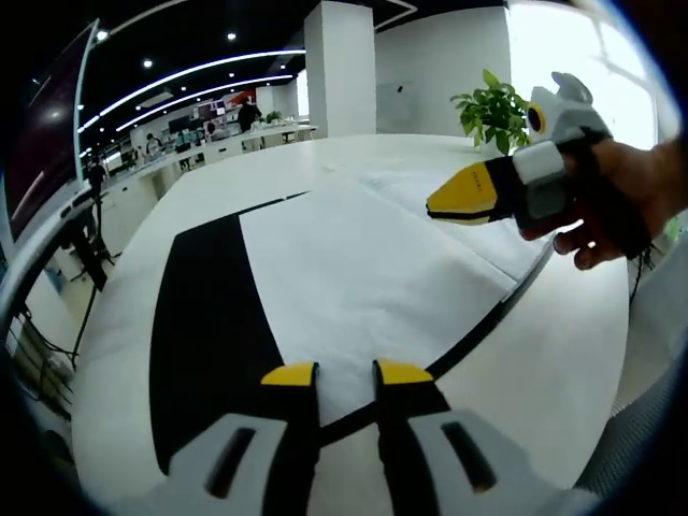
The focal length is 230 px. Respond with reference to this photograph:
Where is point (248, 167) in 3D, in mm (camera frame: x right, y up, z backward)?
(-284, 265, -578)

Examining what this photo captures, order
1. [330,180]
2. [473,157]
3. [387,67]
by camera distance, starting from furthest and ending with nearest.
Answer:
[387,67]
[473,157]
[330,180]

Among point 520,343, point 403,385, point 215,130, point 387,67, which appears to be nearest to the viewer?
point 403,385

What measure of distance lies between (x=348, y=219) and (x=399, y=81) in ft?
11.57

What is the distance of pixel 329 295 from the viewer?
170mm

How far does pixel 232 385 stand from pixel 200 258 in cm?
16.7

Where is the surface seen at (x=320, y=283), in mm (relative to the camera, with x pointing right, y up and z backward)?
(-21, -20, -180)

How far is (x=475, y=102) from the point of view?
0.64 metres

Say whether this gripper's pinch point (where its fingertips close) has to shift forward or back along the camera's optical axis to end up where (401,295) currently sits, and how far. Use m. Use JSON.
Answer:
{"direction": "forward", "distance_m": 0.047}

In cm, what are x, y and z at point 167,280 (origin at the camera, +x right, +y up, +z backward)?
(-19.9, -2.4, -19.3)

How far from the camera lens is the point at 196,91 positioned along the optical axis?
3.80 metres

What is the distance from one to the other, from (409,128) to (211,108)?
3908 millimetres

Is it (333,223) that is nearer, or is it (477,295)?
(477,295)

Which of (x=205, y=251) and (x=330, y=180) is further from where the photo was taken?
(x=330, y=180)

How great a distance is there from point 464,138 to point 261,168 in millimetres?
1329

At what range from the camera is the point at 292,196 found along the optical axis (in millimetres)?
345

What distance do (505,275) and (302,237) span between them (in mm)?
205

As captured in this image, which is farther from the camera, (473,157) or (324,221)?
(473,157)

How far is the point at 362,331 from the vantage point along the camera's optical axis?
14.1cm

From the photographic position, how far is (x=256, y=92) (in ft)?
15.67

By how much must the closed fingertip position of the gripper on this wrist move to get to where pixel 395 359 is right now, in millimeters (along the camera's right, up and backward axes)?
(25, -2, -8)

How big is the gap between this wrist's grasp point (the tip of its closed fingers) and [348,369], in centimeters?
0.9

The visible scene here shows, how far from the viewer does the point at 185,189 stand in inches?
19.45

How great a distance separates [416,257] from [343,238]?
0.08m

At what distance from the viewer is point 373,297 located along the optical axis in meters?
0.16

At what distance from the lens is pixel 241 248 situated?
0.23m

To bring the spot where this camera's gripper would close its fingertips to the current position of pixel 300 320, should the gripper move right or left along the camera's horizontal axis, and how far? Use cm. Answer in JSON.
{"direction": "left", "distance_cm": 3.6}
